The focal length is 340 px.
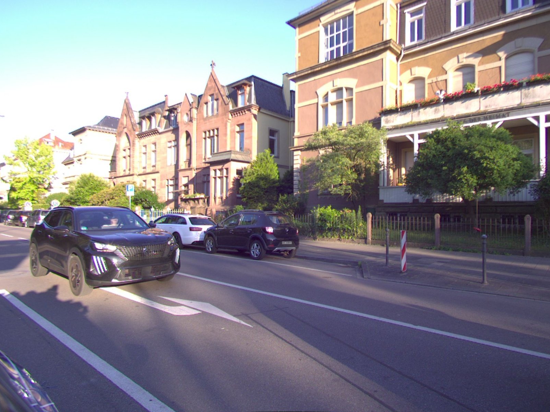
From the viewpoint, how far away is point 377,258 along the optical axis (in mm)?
11469

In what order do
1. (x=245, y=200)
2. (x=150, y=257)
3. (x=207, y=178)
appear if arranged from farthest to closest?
(x=207, y=178)
(x=245, y=200)
(x=150, y=257)

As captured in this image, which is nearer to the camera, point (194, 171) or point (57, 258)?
point (57, 258)

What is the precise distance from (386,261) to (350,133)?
363 inches

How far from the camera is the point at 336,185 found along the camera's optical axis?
1864cm

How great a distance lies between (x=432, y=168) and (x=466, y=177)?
209cm

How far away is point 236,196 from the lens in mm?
28186

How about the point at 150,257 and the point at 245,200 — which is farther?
the point at 245,200

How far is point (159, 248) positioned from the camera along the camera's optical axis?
6395mm

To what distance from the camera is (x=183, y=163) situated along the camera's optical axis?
35539 mm

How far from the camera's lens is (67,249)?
20.1 ft

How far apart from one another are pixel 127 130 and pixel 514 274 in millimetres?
44814

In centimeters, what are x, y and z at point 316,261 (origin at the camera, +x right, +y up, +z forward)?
(142, -185, 1160)

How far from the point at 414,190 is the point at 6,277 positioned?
13.8 meters

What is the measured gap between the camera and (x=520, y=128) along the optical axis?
15841 mm

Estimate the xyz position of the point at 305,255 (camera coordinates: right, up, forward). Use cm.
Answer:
(111, -174, 1224)

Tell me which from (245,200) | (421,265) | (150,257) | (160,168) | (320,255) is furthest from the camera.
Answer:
(160,168)

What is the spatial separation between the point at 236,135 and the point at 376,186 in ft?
49.6

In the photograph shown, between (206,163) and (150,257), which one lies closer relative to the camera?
(150,257)

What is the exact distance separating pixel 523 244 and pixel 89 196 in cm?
4115

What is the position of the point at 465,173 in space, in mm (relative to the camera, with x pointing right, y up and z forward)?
(6659, 1086, 11655)

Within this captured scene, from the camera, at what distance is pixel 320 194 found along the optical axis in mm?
20080

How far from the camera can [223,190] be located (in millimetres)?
28095
